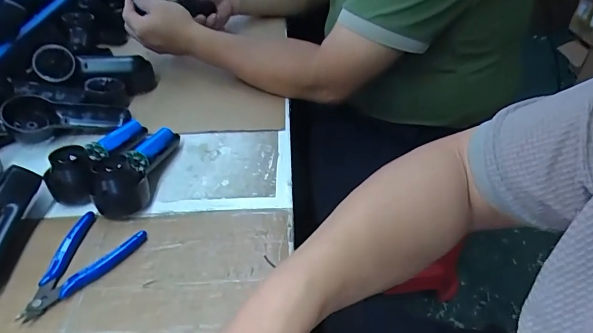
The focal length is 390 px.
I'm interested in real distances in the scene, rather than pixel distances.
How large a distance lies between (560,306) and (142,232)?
36.9cm

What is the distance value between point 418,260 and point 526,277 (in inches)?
40.79

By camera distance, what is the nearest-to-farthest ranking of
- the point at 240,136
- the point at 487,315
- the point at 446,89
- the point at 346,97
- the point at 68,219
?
the point at 68,219
the point at 240,136
the point at 346,97
the point at 446,89
the point at 487,315

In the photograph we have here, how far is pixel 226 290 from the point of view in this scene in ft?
1.212

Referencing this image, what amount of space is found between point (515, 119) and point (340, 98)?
343mm

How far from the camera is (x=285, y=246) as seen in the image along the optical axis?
0.410 meters

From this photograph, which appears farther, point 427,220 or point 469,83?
point 469,83

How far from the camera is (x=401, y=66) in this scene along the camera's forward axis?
2.051 feet

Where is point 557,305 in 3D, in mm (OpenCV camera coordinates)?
(168, 90, 252)

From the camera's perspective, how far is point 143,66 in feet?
2.079

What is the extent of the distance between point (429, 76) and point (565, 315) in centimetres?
49.1

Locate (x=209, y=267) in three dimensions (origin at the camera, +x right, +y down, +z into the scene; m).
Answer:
(-0.086, 0.100, 0.389)

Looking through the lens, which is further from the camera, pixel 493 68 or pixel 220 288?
pixel 493 68

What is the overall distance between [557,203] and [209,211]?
0.333m

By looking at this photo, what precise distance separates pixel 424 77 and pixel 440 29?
10.1 centimetres

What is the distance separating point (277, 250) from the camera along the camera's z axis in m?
0.403

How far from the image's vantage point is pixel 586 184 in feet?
0.789

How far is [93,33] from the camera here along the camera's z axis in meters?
0.779

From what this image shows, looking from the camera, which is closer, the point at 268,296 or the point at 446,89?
the point at 268,296

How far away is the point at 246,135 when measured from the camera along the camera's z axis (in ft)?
1.818

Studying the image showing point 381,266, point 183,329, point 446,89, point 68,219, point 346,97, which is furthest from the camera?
point 446,89

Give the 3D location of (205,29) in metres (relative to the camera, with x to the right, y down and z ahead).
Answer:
(-0.143, -0.214, 0.612)

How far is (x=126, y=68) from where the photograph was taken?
2.060ft
